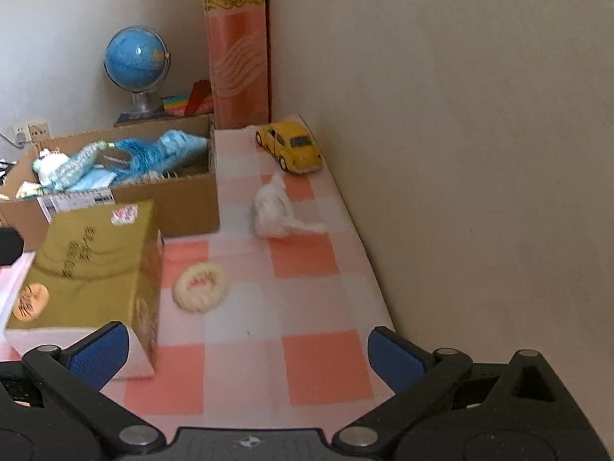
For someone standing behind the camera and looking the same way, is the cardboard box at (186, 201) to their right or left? left
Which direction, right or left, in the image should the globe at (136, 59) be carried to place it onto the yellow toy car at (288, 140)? right
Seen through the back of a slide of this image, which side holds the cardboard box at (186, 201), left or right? right
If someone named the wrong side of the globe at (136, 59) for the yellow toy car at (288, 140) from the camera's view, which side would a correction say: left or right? right
